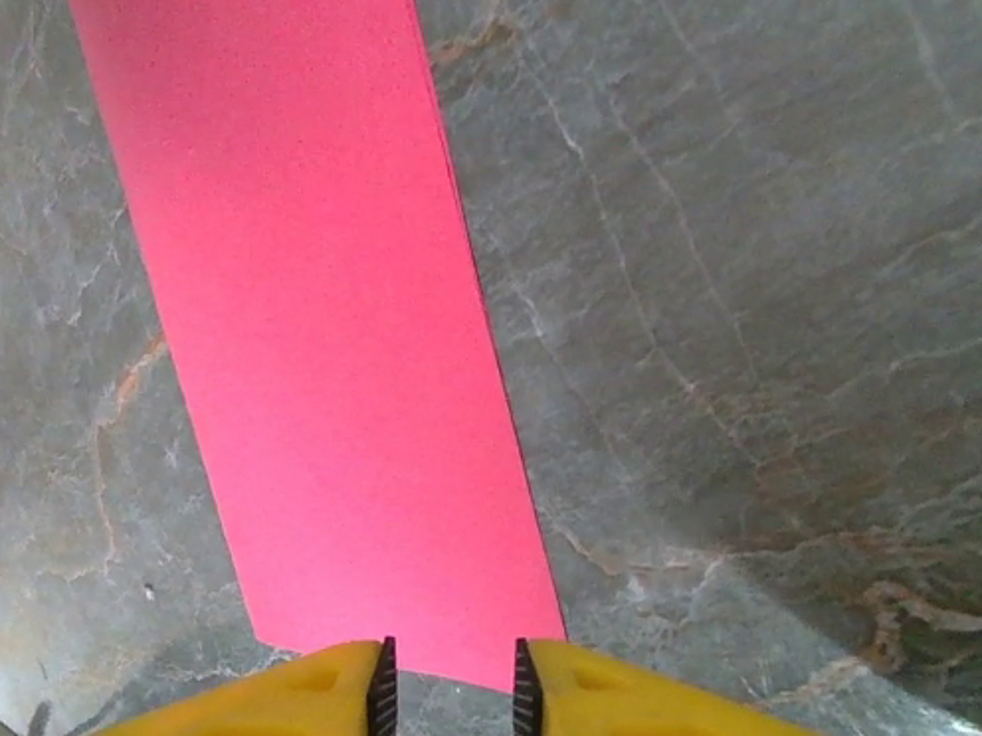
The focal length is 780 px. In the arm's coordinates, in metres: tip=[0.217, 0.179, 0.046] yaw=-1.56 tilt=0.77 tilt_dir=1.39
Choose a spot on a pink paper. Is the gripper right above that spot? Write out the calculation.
Pink paper: at (252, 44)
Spot straight below the gripper: (607, 571)
Error right in the image ≈ -0.077 m
Error up in the image ≈ 0.077 m
Image right, in the arm's axes = (cos(yaw), sin(yaw)) = (cos(-1.56), sin(-1.56)) = (0.011, -1.000)
Image up, in the arm's axes = (-sin(yaw), cos(yaw)) = (1.000, 0.011)
Move = error right × image right + error up × image up = -0.077 × (0.011, -1.000) + 0.077 × (1.000, 0.011) = (0.076, 0.078) m
New position = tip + move = (0.217, 0.179) + (0.076, 0.078) = (0.293, 0.257) m
Length of the move = √(0.076² + 0.078²) = 0.109 m
Lined up (within 0.02 m)? 0.109 ≥ 0.02, so no
